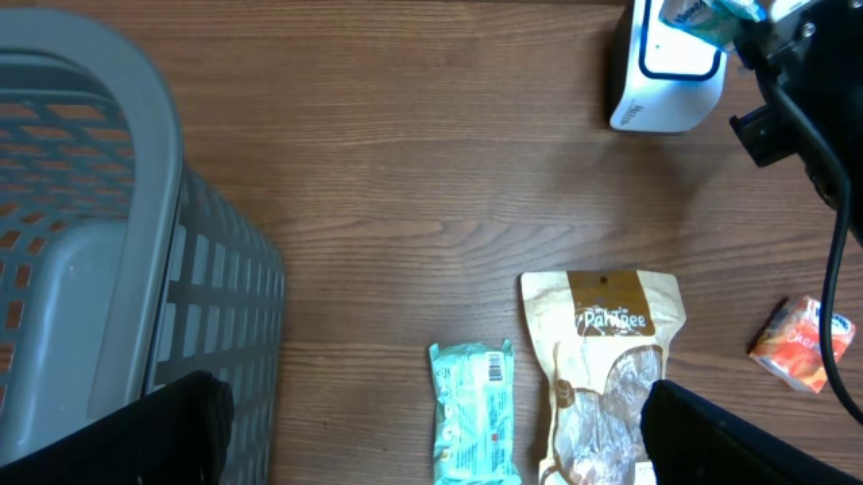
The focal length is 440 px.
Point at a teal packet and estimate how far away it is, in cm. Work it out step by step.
Position in the image: (472, 368)
Opposite edges: (435, 415), (512, 412)
Size in the image = √((512 - 435)² + (415 - 412)²) = 77 px
True size ≈ 6.8 cm
Depth = focal length · true size / size in the image = 440 · 6.8 / 77 = 38.9 cm
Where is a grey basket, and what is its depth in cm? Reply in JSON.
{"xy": [142, 275], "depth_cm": 13.1}
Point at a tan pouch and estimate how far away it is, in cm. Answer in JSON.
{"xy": [607, 317], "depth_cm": 39.0}
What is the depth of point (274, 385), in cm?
38.6
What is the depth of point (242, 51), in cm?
47.8
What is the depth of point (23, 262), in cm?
36.0
